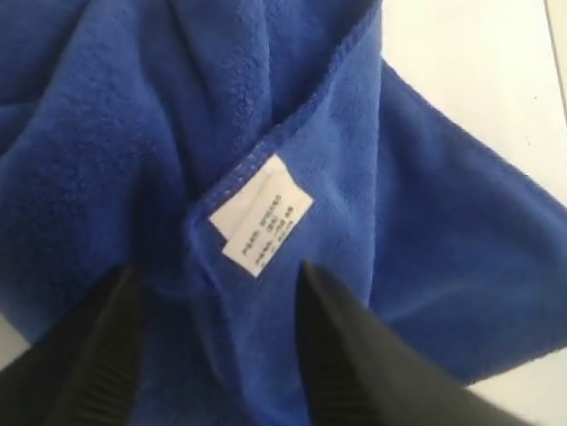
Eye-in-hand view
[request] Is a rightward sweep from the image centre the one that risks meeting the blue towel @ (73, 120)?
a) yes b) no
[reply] b)
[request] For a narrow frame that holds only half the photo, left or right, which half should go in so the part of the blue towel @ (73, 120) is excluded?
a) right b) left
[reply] a)
